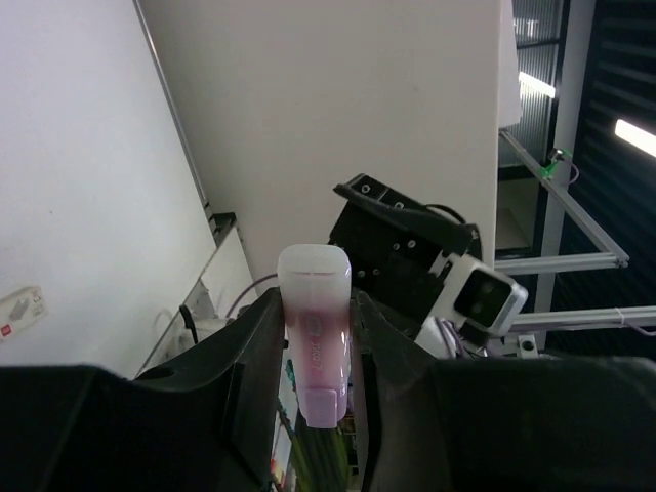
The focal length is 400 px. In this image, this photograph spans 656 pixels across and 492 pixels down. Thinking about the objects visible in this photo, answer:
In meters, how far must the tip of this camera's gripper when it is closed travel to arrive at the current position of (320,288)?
0.014

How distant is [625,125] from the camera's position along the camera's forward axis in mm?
3086

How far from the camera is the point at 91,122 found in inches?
19.32

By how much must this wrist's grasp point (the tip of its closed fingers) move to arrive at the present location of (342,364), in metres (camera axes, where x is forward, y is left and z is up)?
(0.018, -0.011, -0.030)

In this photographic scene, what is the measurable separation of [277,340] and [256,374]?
0.032 meters

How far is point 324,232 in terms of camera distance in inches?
34.80

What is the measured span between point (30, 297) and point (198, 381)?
1.338ft

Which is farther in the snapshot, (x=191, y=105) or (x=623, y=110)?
(x=623, y=110)

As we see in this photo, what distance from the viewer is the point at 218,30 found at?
0.694 m

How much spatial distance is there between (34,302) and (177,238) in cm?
29.5

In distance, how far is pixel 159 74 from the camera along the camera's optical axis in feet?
2.138

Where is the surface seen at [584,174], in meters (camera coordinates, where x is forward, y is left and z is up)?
(3.846, -2.444, 0.694)

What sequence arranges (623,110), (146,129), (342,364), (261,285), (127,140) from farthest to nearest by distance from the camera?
(623,110), (261,285), (146,129), (127,140), (342,364)

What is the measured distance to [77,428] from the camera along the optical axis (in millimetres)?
33

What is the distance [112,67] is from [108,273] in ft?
0.916

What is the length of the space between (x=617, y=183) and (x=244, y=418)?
4.160 m

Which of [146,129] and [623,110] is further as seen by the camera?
[623,110]

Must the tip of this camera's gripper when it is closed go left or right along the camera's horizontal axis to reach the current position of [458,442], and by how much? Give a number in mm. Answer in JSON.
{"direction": "right", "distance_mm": 17}

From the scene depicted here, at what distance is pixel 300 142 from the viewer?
78.8cm

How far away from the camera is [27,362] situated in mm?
378

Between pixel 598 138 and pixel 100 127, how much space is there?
4226 mm

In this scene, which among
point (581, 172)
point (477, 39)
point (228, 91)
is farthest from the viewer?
point (581, 172)

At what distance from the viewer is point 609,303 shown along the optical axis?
3.559 m

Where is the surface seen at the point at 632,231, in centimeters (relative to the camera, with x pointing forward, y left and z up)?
(322.8, -244.5, 12.5)

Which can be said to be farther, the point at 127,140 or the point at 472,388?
the point at 127,140

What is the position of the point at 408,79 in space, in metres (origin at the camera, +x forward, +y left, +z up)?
(0.705, -0.135, 0.295)

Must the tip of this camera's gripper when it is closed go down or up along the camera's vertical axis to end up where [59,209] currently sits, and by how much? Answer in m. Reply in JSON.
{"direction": "up", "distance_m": 0.059}
